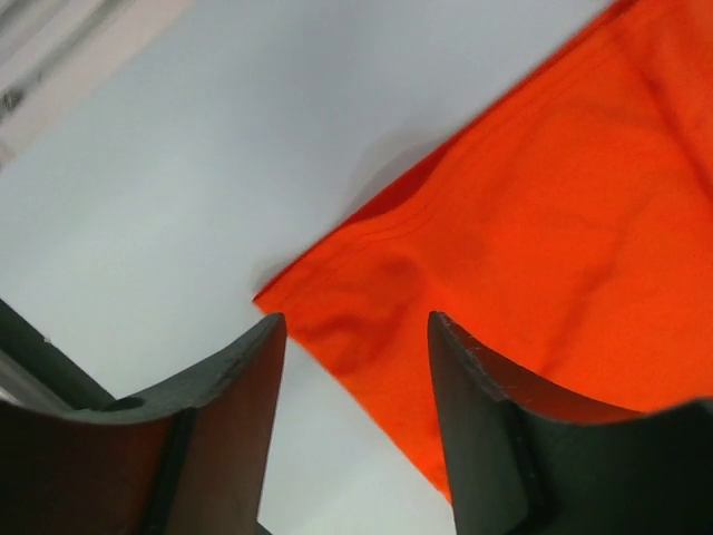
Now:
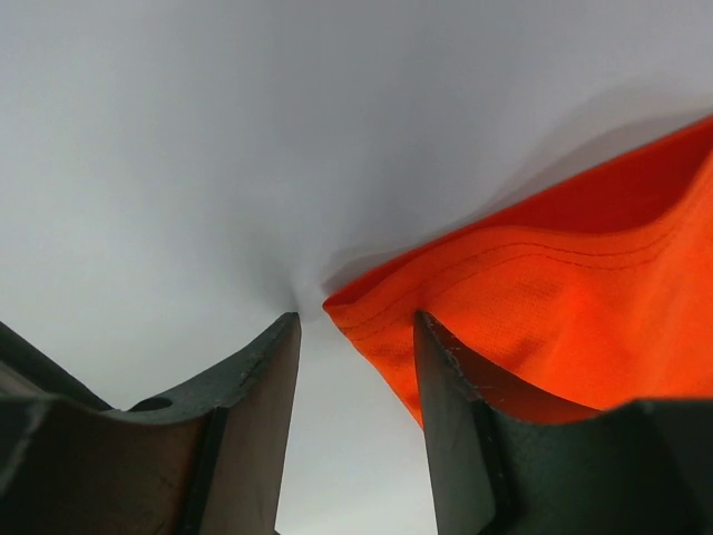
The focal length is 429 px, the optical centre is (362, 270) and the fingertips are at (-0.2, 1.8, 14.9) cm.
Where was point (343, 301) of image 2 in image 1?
[265, 296]
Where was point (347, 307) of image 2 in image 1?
[268, 300]
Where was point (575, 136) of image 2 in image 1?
[372, 167]
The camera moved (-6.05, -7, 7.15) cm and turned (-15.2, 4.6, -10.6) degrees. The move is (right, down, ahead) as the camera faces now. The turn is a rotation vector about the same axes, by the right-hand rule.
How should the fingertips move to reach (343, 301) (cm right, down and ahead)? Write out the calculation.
In image 1: (265, 296)
Lens distortion: small
Without the rotation = (265, 296) rotated by (15.2, -4.6, 10.6) degrees = (233, 158)
Disparity in y = 158 - 301 = -143 px
Pixels from centre = 158 - 270 = -112 px
Depth = (focal length · move down - pixels from centre · move ahead) / disparity = (429 · (-7) - (-112) · 7.15) / (-143) = (-3003 - (-800.8)) / (-143) = -2202.2 / (-143) = 15.4 cm
Right of the camera = (x - centre x) · depth / focal length = (343 - 362) · 15.4 / 429 = -0.7 cm
Down from the camera = (y - centre y) · depth / focal length = (301 - 270) · 15.4 / 429 = 1.1 cm
From the fingertips = (right, down, depth) - fingertips = (-0.7, 1.1, 15.4) - (-0.2, 1.8, 14.9) = (-0.5, -0.7, 0.5) cm
Is that point where the fingertips would close? maybe
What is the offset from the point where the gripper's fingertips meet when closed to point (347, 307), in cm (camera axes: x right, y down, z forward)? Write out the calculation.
In image 1: (268, 300)
Lens distortion: small
Without the rotation = (268, 300) rotated by (15.2, -4.6, 10.6) degrees = (235, 163)
Disparity in y = 163 - 307 = -144 px
Pixels from centre = 163 - 270 = -107 px
Depth = (focal length · move down - pixels from centre · move ahead) / disparity = (429 · (-7) - (-107) · 7.15) / (-144) = (-3003 - (-765.05)) / (-144) = -2237.95 / (-144) = 15.5 cm
Right of the camera = (x - centre x) · depth / focal length = (347 - 362) · 15.5 / 429 = -0.5 cm
Down from the camera = (y - centre y) · depth / focal length = (307 - 270) · 15.5 / 429 = 1.3 cm
From the fingertips = (right, down, depth) - fingertips = (-0.5, 1.3, 15.5) - (-0.2, 1.8, 14.9) = (-0.3, -0.5, 0.6) cm
Is that point where the fingertips would close? maybe
